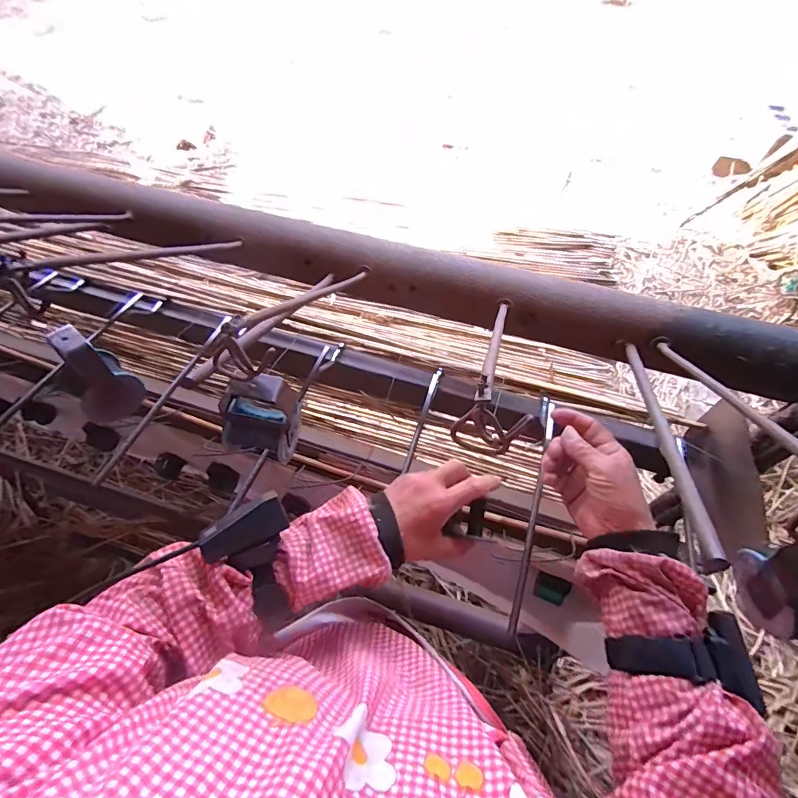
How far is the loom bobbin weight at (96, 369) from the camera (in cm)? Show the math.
Opposite edges: (69, 324), (118, 421)
True size ≈ 8.8 cm
Size in pixels = √((118 - 69)² + (421 - 324)²) = 109 px
Focal length ≈ 420 px
Distance = focal length · true size / size in pixels = 420 · 8.8 / 109 = 33.9 cm
